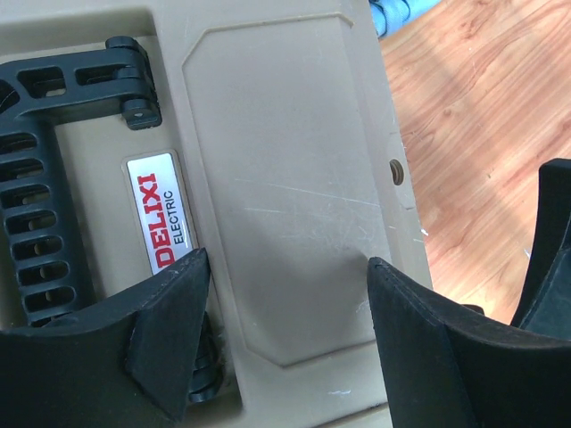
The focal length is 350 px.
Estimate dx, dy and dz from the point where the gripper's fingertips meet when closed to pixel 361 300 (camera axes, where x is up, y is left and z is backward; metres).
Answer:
(-0.018, -0.031, -0.001)

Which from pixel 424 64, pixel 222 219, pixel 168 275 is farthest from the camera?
pixel 424 64

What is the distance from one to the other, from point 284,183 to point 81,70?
9.2 cm

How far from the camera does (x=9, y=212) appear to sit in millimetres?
127

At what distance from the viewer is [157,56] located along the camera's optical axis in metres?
0.155

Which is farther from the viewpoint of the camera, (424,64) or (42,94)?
(424,64)

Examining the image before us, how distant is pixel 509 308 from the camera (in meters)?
0.408

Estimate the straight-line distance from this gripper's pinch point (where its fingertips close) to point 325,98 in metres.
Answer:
0.072

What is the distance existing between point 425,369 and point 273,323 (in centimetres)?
7.4

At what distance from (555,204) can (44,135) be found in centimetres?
24.4

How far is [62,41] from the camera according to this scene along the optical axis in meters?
0.150

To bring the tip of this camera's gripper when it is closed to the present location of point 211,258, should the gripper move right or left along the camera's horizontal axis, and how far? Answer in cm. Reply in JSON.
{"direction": "left", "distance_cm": 3.1}

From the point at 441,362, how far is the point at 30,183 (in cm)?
14.8

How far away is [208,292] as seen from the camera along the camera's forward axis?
14.4cm

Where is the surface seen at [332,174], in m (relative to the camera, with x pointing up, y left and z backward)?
(0.019, -0.018, -0.151)

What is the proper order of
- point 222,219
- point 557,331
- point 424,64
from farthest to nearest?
1. point 424,64
2. point 557,331
3. point 222,219

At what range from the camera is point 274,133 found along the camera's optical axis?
0.147 meters

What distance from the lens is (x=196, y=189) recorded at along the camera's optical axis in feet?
0.460

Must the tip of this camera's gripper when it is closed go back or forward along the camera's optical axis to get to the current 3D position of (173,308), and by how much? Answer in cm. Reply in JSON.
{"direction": "back", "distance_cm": 5.1}

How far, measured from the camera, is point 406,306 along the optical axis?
94 millimetres

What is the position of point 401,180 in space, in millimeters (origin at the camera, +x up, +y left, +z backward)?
(20, -61, -190)

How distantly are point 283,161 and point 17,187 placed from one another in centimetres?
10.2

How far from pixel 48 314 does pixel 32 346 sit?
0.096 meters

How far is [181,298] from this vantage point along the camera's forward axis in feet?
0.346

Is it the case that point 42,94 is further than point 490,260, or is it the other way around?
point 490,260

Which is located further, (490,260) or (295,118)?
(490,260)

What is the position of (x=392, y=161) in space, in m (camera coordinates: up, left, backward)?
(0.030, -0.054, -0.187)
